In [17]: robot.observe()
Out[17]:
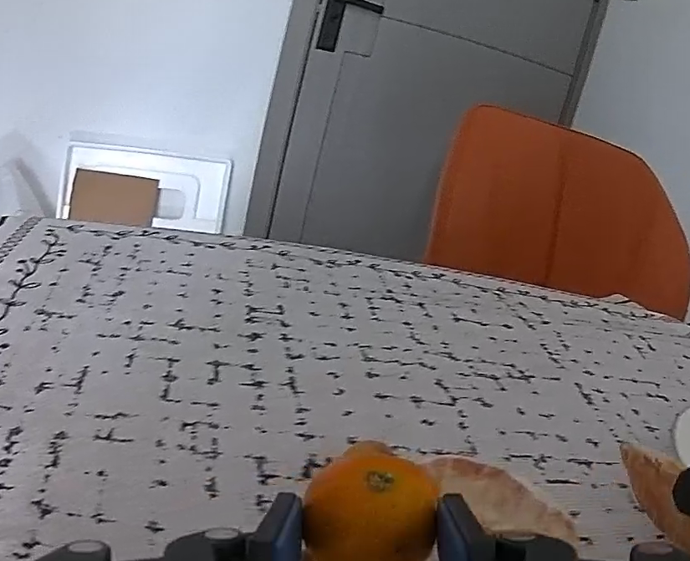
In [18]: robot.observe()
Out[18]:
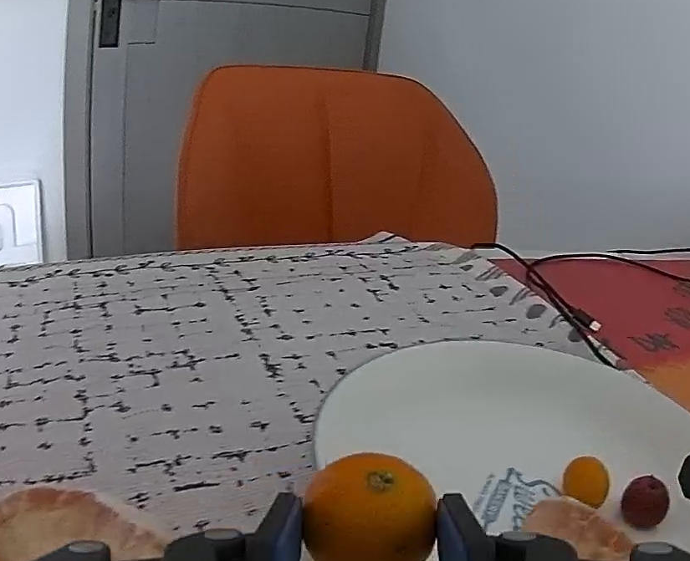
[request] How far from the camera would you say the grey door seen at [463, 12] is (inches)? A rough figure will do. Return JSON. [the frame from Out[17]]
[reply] {"value_in": 64}
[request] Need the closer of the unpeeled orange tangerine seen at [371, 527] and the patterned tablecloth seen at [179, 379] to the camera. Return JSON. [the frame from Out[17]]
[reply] {"value": "unpeeled orange tangerine"}
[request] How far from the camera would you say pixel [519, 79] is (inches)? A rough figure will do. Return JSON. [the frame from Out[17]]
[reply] {"value_in": 68}
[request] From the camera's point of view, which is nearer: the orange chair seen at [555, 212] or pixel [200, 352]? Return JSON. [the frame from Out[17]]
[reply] {"value": "pixel [200, 352]"}
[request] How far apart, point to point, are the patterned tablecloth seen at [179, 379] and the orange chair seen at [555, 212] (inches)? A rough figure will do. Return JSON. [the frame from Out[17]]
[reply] {"value_in": 28}
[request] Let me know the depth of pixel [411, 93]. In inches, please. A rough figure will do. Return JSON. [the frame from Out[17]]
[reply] {"value_in": 67}
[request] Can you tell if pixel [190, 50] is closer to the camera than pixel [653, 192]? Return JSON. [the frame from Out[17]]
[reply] {"value": false}
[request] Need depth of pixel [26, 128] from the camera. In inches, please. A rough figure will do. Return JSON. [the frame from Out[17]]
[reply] {"value_in": 61}
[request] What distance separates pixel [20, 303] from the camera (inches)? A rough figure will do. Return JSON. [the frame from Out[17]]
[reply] {"value_in": 13}
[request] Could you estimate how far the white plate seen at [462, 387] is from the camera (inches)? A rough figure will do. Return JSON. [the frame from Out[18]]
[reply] {"value_in": 13}
